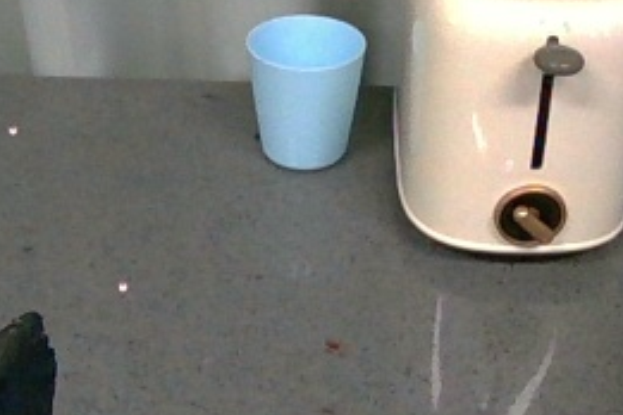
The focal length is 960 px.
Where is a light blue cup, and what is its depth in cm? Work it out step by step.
Location: (313, 129)
Edge pixels: (305, 15), (305, 168)
Size in pixels = 168 − 15 = 153 px
Actual size ≈ 10.6 cm
Depth = focal length × actual size ÷ size in pixels = 960 × 10.6 ÷ 153 = 66.5 cm
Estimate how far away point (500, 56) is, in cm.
48.6
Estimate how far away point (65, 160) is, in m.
0.649
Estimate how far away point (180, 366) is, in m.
0.488
